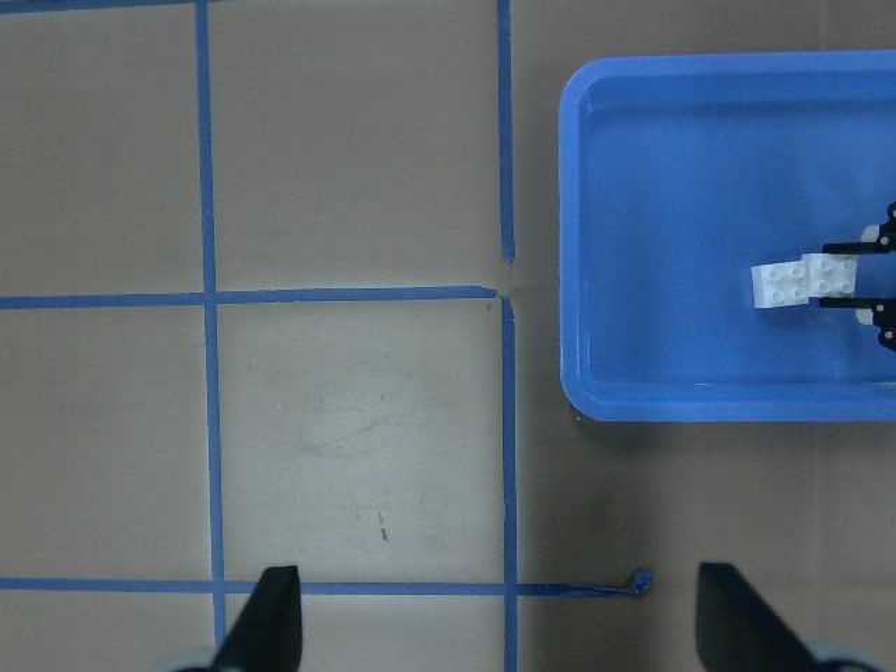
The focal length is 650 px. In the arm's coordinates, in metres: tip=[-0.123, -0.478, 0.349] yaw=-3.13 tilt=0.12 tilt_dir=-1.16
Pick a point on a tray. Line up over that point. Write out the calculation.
Tray: at (710, 167)
Spot straight below the gripper: (493, 410)
Gap right in the picture ~ 0.171 m
Gap up in the picture ~ 0.186 m
Picture right, in the arm's axes = (cos(yaw), sin(yaw)) = (cos(-3.13), sin(-3.13)) = (-1.000, -0.012)
Picture up, in the arm's axes = (-sin(yaw), cos(yaw)) = (0.012, -1.000)
Move = gap right * picture right + gap up * picture up = 0.171 * (-1.000, -0.012) + 0.186 * (0.012, -1.000) = (-0.169, -0.188) m
Target = tip + move = (-0.123, -0.478) + (-0.169, -0.188) = (-0.292, -0.666) m
Distance to move = sqrt((-0.169)**2 + (-0.188)**2) = 0.253 m
Lined up already (within 0.02 m)? 0.253 >= 0.02, so no
